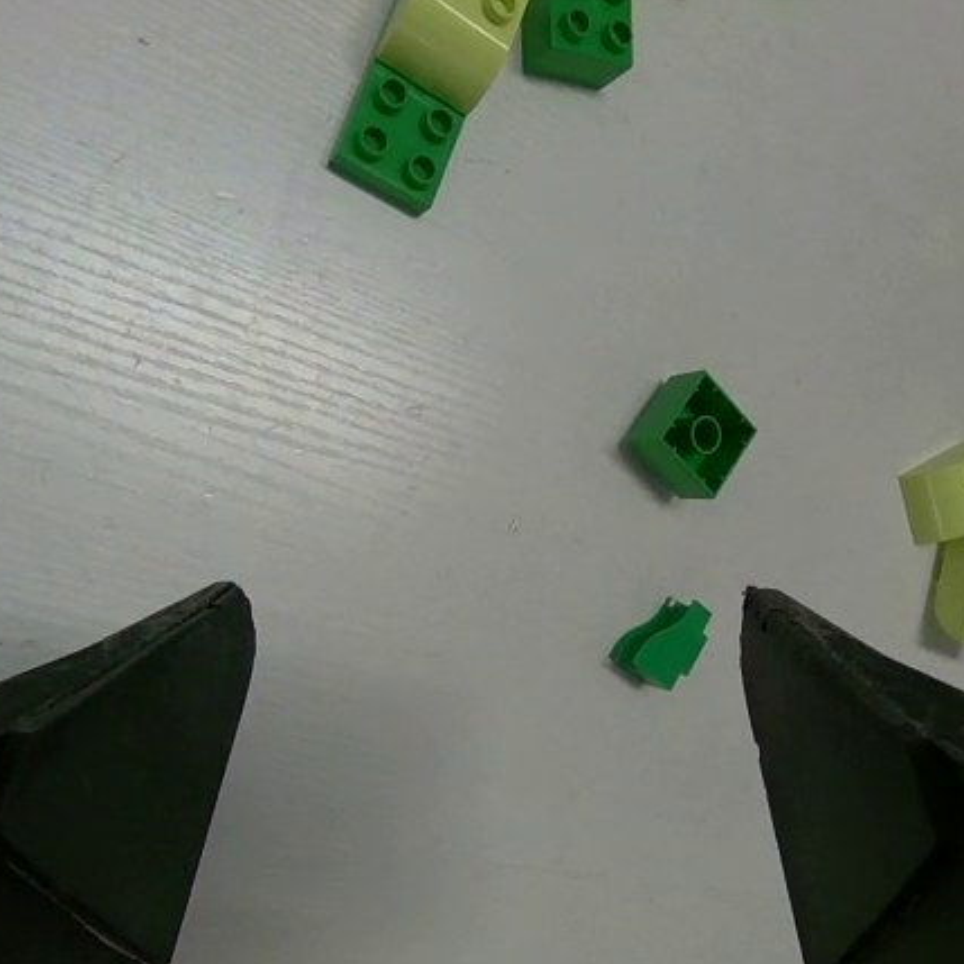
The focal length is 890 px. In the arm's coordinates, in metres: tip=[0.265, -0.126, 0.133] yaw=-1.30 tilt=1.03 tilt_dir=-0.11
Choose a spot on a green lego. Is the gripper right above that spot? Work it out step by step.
Green lego: at (688, 437)
Spot straight below the gripper: (285, 578)
Error right in the picture ~ 0.127 m
Error up in the picture ~ 0.047 m
Picture right, in the arm's axes = (cos(yaw), sin(yaw)) = (cos(-1.30), sin(-1.30)) = (0.267, -0.964)
Picture up, in the arm's axes = (-sin(yaw), cos(yaw)) = (0.964, 0.267)
Move = error right * picture right + error up * picture up = 0.127 * (0.267, -0.964) + 0.047 * (0.964, 0.267) = (0.079, -0.110) m
Target = tip + move = (0.265, -0.126) + (0.079, -0.110) = (0.344, -0.236) m
Distance to move = sqrt(0.079**2 + (-0.110)**2) = 0.135 m
Lined up (within 0.02 m)? 0.135 >= 0.02, so no
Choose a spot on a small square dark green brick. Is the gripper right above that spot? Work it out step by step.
Small square dark green brick: at (398, 133)
Spot straight below the gripper: (285, 578)
Error right in the picture ~ 0.026 m
Error up in the picture ~ 0.131 m
Picture right, in the arm's axes = (cos(yaw), sin(yaw)) = (cos(-1.30), sin(-1.30)) = (0.267, -0.964)
Picture up, in the arm's axes = (-sin(yaw), cos(yaw)) = (0.964, 0.267)
Move = error right * picture right + error up * picture up = 0.026 * (0.267, -0.964) + 0.131 * (0.964, 0.267) = (0.133, 0.010) m
Target = tip + move = (0.265, -0.126) + (0.133, 0.010) = (0.398, -0.116) m
Distance to move = sqrt(0.133**2 + 0.010**2) = 0.133 m
Lined up (within 0.02 m)? 0.133 >= 0.02, so no
